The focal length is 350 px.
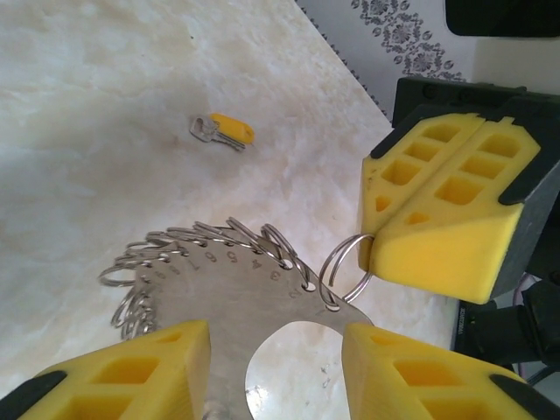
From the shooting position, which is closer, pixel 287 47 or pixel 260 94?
pixel 260 94

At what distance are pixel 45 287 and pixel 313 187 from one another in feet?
0.836

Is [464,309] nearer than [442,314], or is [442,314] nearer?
[442,314]

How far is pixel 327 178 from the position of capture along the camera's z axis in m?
0.387

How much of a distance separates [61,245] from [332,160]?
29.9 centimetres

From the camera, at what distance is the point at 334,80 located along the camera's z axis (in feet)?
1.663

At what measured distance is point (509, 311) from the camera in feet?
1.309

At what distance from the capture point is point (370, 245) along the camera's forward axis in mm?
101

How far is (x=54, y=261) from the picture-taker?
191mm

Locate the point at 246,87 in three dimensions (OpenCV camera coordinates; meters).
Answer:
(-0.030, -0.133, 0.366)

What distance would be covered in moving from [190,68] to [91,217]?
18.2 cm

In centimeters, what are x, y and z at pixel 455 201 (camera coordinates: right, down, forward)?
(5.4, -0.3, 10.3)

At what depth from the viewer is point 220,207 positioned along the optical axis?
0.910 feet

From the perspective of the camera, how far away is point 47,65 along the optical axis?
23.6 cm

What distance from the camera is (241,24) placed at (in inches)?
16.27

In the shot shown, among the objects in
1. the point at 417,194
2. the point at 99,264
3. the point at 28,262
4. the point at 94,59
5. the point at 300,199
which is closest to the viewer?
the point at 417,194

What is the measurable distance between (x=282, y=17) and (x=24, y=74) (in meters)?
0.368
